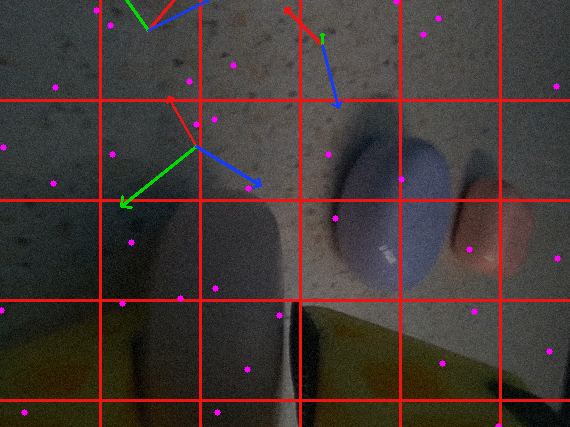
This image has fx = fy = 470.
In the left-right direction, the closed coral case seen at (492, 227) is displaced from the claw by 4.6 inches to the right.
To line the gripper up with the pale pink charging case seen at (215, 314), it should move 0.1 inches to the left and 0.8 inches up.
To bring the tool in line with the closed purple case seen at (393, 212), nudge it right.
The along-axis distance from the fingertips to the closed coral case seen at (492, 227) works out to 4.1 inches.
